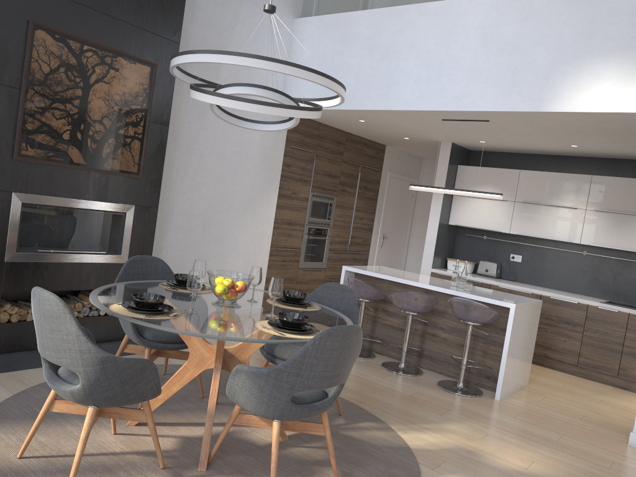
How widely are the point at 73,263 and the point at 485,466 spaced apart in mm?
3386

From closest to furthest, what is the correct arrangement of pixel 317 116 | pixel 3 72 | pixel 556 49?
pixel 317 116 → pixel 3 72 → pixel 556 49

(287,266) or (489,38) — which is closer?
(489,38)

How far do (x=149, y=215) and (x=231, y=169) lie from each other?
4.41 ft

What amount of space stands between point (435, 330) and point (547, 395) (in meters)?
1.17

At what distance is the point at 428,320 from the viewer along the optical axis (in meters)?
5.42

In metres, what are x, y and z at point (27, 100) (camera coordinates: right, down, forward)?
(-2.08, -0.99, 3.95)

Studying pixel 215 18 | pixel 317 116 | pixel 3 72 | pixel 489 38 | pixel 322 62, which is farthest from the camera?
pixel 322 62

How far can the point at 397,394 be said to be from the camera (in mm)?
4515

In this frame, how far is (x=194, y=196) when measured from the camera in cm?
567

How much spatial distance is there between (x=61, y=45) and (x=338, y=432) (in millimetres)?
3400

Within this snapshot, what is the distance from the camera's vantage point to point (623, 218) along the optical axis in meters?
6.09

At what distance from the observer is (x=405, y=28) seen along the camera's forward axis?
5504mm

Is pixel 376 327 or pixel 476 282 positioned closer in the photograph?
pixel 376 327

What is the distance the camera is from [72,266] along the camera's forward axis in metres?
4.42

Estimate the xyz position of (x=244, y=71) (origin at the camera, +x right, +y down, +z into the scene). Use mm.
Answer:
(-794, -1805, 5939)

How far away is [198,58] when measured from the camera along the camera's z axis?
108 inches

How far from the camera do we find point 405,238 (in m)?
9.28

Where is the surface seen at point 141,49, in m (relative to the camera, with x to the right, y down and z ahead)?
(-1.47, -1.58, 4.61)

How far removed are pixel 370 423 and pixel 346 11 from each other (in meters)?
4.43

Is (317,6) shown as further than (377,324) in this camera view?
Yes

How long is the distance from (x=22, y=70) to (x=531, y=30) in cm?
407

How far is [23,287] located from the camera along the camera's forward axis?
415 cm
